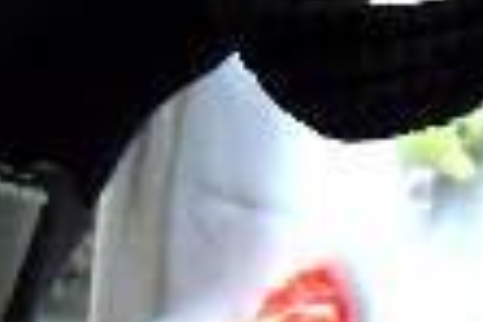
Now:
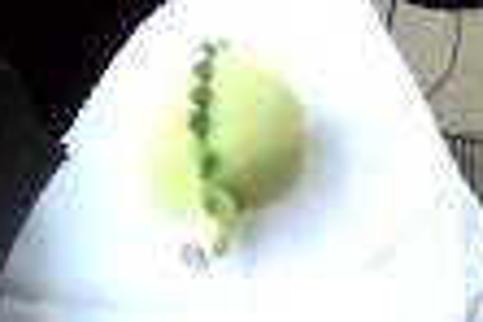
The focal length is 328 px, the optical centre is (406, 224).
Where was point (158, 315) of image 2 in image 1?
[358, 242]
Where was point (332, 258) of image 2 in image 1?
[478, 229]
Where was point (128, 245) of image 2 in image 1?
[349, 187]
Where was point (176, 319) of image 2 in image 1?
[371, 248]
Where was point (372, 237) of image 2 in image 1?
out of view
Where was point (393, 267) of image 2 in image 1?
out of view
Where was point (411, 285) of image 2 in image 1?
out of view
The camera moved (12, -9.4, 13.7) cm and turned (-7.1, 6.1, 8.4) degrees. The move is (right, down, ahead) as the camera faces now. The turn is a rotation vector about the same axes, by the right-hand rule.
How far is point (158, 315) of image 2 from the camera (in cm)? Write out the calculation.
Match in image 1: (358, 242)
Lens distortion: too large to triangulate
Estimated depth ≈ 23.6 cm
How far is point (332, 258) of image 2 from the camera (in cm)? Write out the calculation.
Match in image 1: (478, 229)
Lens distortion: small
With the camera's turn undone = (478, 229) rotated by (7.1, -6.1, -8.4) degrees = (440, 181)
Shift in x = 440 - 332 = 108 px
Pixels from centre = 440 - 406 = 34 px
Depth = (focal length · move right - pixels from centre · move ahead) / shift = (328 · 12 - 34 · 13.7) / 108 = (3936 - 465.8) / 108 = 3470.2 / 108 = 32.1 cm
